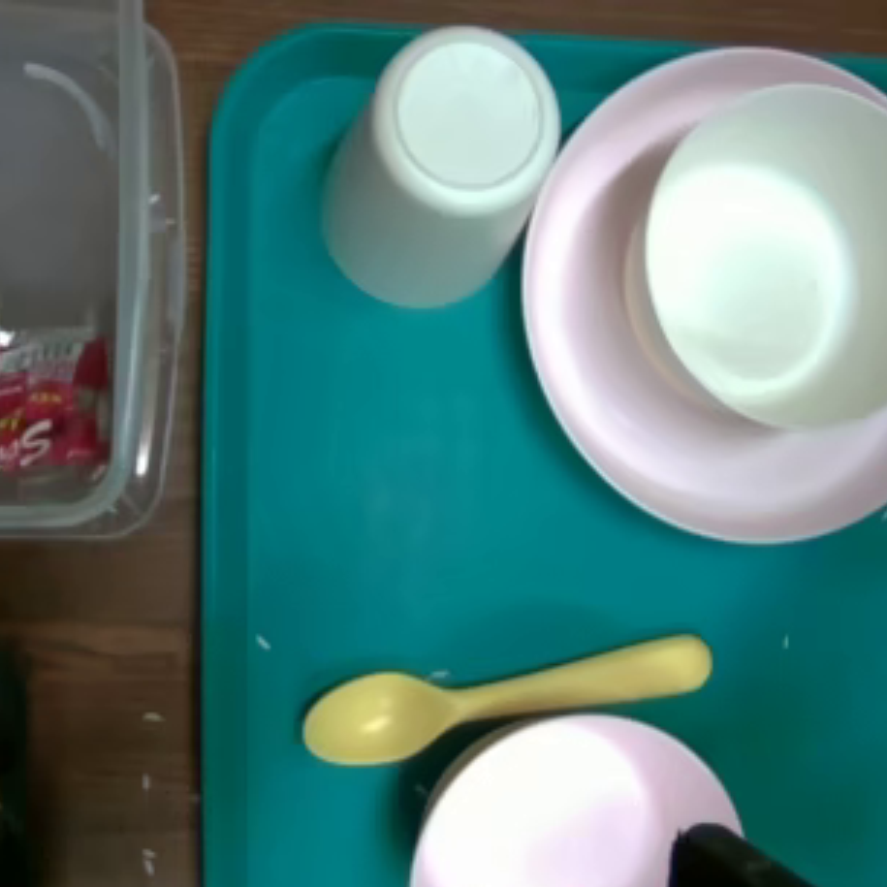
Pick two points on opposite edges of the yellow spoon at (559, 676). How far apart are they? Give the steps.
Real size: about 15.9 cm
Edge pixels: (303, 737), (702, 642)
Size in pixels = sqrt((702 - 303)^2 + (737 - 642)^2) = 410 px
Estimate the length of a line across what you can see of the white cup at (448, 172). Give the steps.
Real size: about 5.7 cm
Edge pixels: (361, 119), (525, 219)
Size in pixels = sqrt((525 - 361)^2 + (219 - 119)^2) = 192 px
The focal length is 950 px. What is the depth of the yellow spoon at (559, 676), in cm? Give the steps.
Depth = focal length * real size / size in pixels = 950 * 15.9 / 410 = 36.8 cm
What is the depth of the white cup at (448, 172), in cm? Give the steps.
Depth = focal length * real size / size in pixels = 950 * 5.7 / 192 = 28.2 cm
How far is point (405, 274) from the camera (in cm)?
33.2
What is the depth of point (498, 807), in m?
0.361
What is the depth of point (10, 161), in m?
0.339
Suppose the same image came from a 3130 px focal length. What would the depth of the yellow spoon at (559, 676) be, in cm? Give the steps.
Depth = focal length * real size / size in pixels = 3130 * 15.9 / 410 = 121.4 cm
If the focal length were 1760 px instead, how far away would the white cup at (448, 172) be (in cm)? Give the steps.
Depth = focal length * real size / size in pixels = 1760 * 5.7 / 192 = 52.2 cm
